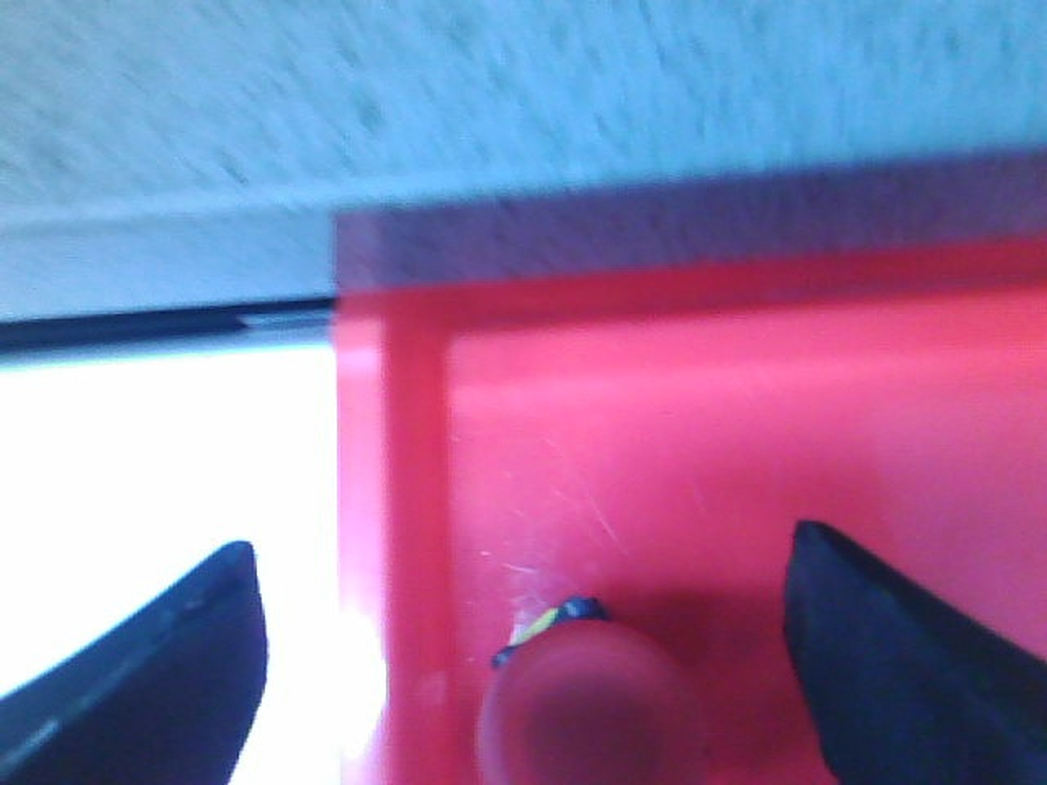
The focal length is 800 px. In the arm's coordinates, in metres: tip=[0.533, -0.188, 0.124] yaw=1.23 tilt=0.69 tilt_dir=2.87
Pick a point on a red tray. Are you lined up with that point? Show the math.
Red tray: pixel (624, 437)
Where the gripper would land if it went straight down: (558, 618)
Offset right in the picture ≈ 0.020 m
Offset up in the picture ≈ 0.046 m
Picture right, in the arm's axes = (cos(yaw), sin(yaw)) = (cos(1.23), sin(1.23)) = (0.334, 0.942)
Picture up, in the arm's axes = (-sin(yaw), cos(yaw)) = (-0.942, 0.334)
Move = offset right × picture right + offset up × picture up = 0.020 × (0.334, 0.942) + 0.046 × (-0.942, 0.334) = (-0.037, 0.034) m
Goal = tip + move = (0.533, -0.188) + (-0.037, 0.034) = (0.496, -0.154) m
Length of the move = √((-0.037)² + 0.034²) = 0.050 m
Lined up (within 0.02 m)? 0.050 ≥ 0.02, so no
